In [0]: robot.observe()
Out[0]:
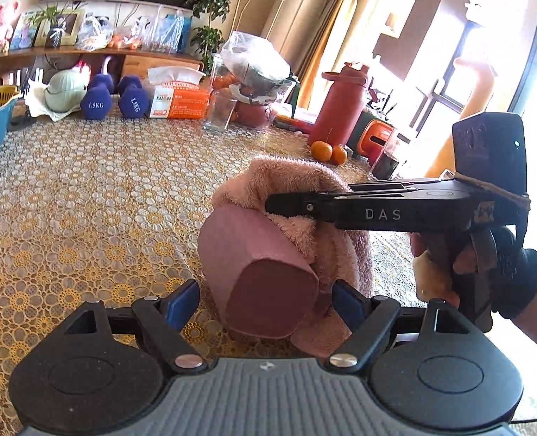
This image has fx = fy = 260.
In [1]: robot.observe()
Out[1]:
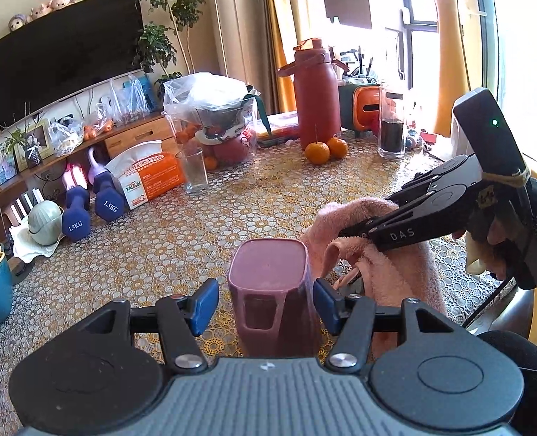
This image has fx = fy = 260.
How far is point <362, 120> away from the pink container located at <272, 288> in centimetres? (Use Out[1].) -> 61.0
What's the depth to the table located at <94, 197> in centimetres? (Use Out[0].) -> 24.9
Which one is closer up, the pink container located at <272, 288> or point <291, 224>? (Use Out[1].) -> pink container located at <272, 288>
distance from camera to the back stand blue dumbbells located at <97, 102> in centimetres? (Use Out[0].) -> 36.5
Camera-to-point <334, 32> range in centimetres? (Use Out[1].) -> 168.9
